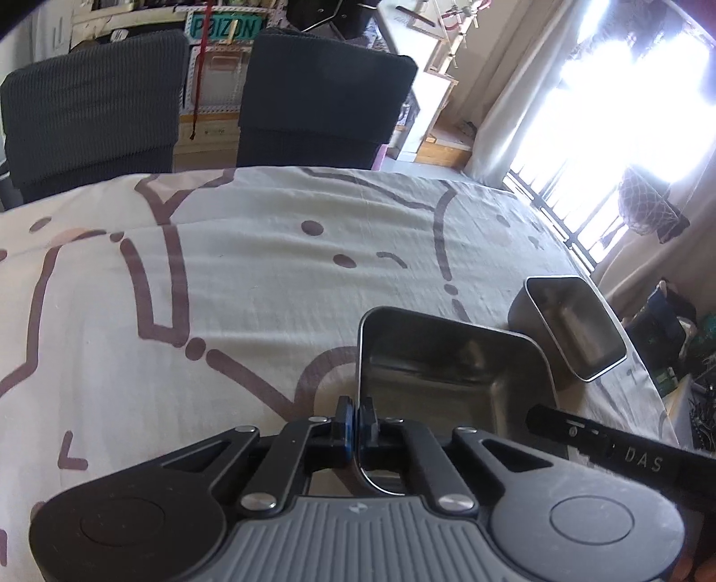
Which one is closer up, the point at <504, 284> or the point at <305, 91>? The point at <504, 284>.
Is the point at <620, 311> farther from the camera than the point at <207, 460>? Yes.
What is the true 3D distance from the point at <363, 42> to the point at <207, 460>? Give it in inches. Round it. About 74in.
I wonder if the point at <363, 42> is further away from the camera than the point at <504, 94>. No.
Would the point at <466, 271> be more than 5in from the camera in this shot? Yes.
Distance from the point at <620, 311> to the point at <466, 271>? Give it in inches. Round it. About 77in.
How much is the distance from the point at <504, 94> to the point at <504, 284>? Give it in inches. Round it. About 96in.
